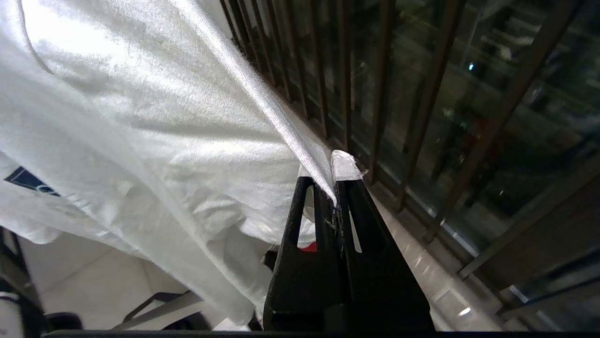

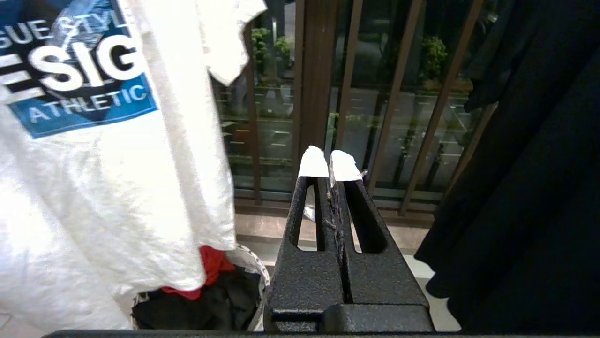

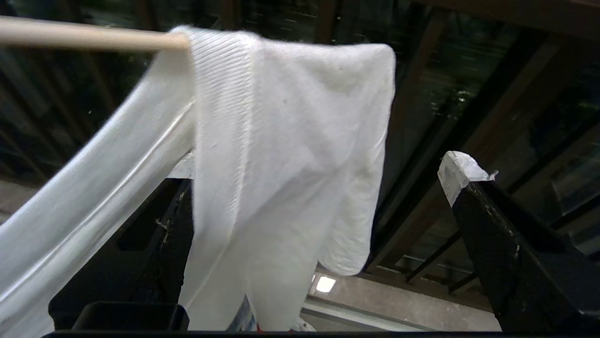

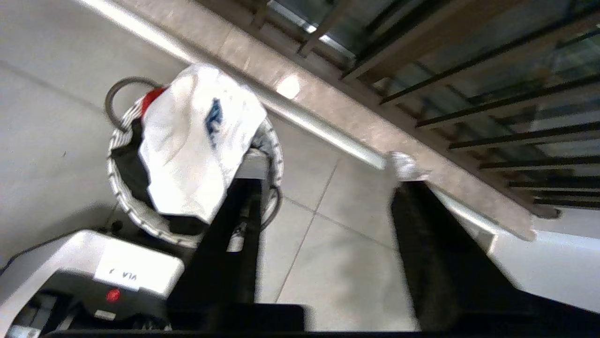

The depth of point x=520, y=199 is 103.5 cm.
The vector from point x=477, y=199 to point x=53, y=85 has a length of 139.1 cm.
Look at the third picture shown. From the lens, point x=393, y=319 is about 86.1 cm away.
